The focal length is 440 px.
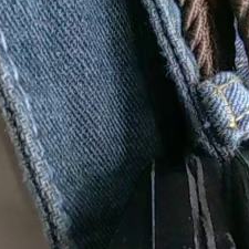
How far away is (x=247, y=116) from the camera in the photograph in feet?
0.277

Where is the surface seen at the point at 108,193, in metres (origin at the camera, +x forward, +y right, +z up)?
(0.086, -0.003, -0.014)

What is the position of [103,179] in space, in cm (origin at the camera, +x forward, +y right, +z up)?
(8.6, -0.4, -1.1)

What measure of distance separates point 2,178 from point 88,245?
0.021m

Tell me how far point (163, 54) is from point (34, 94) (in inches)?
1.04

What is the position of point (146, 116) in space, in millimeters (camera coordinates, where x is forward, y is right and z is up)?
(92, 5, 1)

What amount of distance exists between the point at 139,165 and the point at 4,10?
3.8 centimetres

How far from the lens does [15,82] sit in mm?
81

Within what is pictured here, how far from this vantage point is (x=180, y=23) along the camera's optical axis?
0.302 feet

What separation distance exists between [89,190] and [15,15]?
0.112ft

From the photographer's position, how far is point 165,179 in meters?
0.081

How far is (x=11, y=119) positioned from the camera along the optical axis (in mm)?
81

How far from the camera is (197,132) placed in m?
0.085

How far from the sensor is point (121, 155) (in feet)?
0.293

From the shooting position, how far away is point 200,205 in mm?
74

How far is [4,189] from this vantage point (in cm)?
8.7
